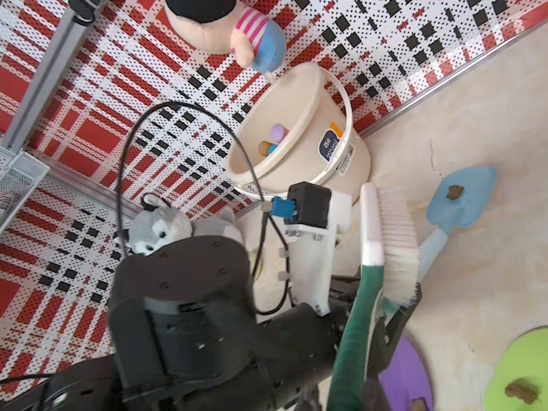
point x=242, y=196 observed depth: 93.5 cm
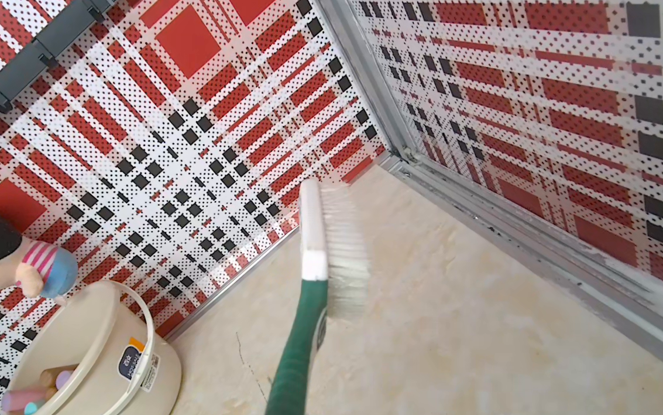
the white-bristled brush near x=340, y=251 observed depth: 16.3 cm
